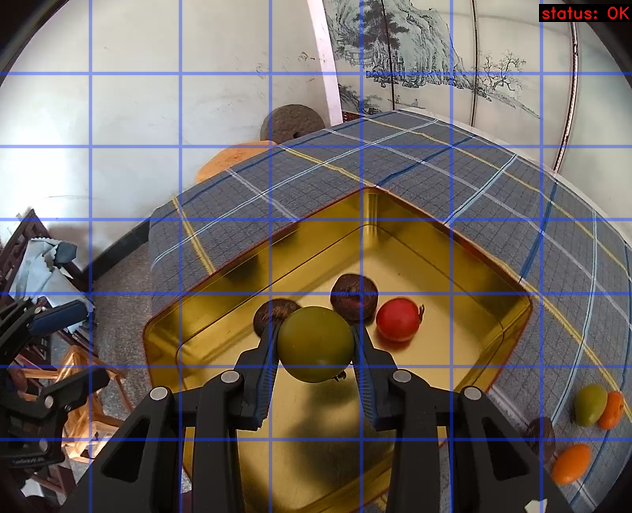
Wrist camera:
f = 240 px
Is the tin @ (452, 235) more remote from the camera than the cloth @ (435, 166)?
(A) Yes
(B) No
(B) No
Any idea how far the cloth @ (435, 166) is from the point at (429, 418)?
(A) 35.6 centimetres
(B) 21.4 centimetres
(A) 35.6 centimetres
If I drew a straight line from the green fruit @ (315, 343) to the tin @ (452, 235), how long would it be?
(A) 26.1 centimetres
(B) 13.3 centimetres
(B) 13.3 centimetres
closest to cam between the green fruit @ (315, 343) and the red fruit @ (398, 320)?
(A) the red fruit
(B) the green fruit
(B) the green fruit
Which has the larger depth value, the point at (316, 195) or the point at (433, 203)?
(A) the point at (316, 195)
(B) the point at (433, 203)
(A) the point at (316, 195)
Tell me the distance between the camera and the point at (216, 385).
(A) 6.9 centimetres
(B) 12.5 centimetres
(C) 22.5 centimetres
(A) 6.9 centimetres
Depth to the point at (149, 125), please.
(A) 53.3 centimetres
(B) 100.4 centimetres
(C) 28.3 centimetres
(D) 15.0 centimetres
(B) 100.4 centimetres
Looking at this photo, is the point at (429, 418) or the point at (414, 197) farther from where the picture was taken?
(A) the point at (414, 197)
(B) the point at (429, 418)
(A) the point at (414, 197)
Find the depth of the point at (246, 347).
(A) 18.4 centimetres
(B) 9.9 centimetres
(A) 18.4 centimetres
